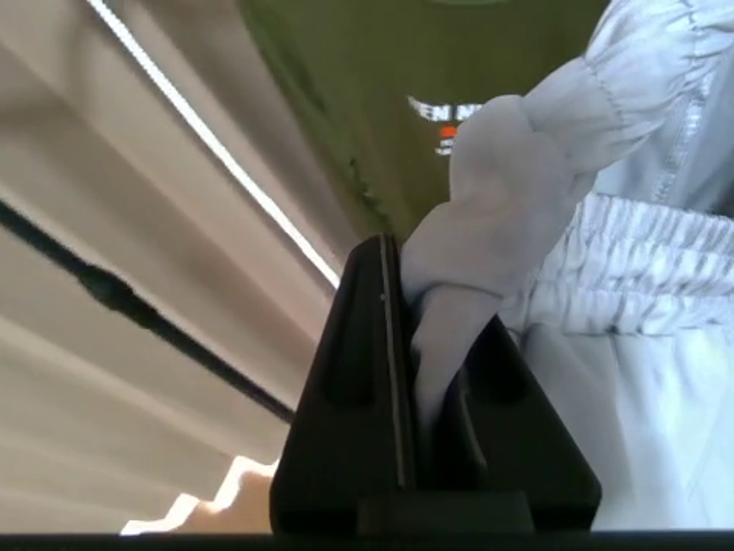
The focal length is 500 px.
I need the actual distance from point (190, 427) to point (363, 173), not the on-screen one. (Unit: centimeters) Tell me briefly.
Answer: Around 68.8 centimeters, point to point.
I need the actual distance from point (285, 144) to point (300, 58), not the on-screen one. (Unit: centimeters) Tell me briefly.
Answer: Around 14.5 centimeters, point to point.
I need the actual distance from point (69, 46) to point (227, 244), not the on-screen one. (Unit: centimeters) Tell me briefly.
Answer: Around 36.9 centimeters, point to point.
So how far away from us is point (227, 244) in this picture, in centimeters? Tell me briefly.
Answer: I'd estimate 81.3 centimeters.
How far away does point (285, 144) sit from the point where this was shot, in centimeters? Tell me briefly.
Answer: Roughly 67.4 centimeters from the viewpoint.
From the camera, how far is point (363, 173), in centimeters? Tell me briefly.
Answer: Close to 69.8 centimeters.
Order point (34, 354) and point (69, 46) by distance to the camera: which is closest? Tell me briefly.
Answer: Point (69, 46), by the look of it.
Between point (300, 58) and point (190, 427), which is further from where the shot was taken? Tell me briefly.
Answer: Point (190, 427) is the farther one.
